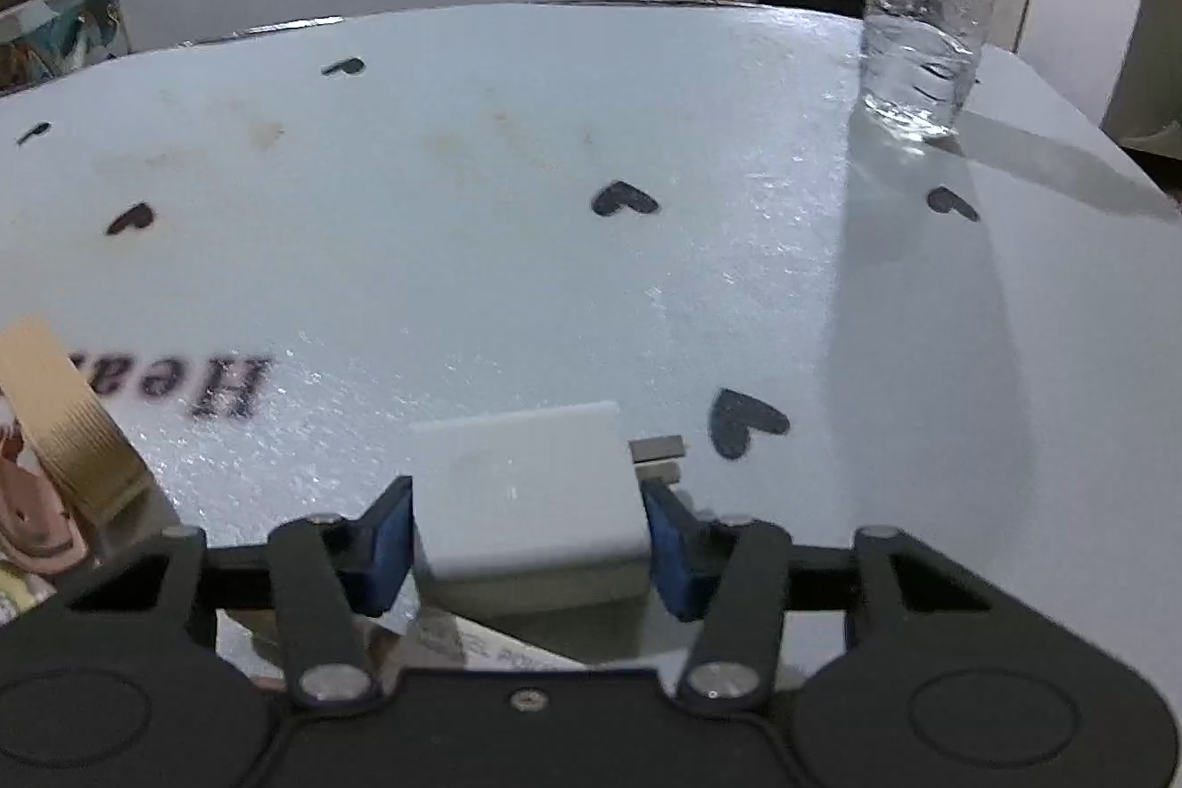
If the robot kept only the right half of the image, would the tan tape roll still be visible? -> no
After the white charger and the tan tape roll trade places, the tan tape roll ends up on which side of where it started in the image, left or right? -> right
